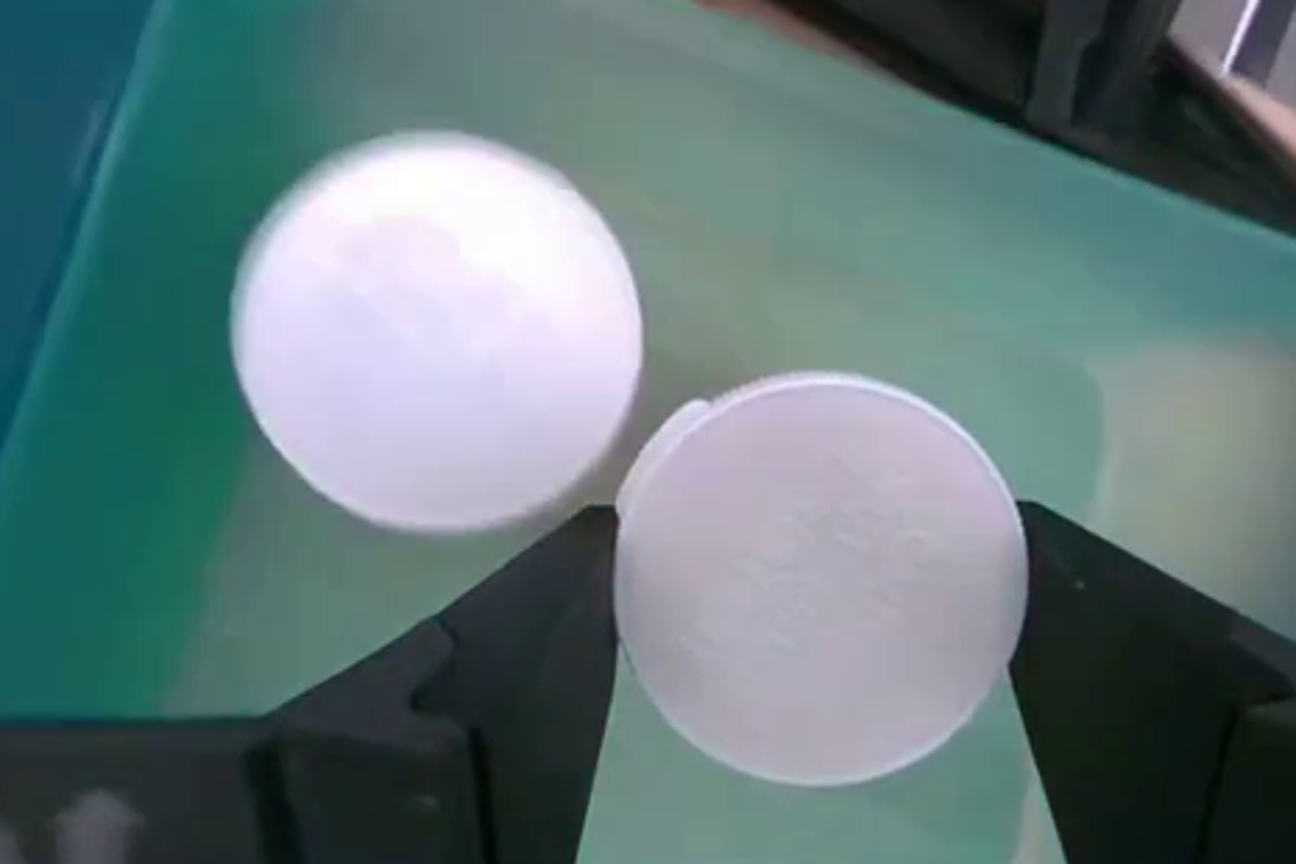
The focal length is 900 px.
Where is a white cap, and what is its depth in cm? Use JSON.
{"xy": [438, 299], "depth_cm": 10.7}
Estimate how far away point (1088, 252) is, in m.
0.194
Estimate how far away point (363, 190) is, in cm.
10.6
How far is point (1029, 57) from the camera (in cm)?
18.2
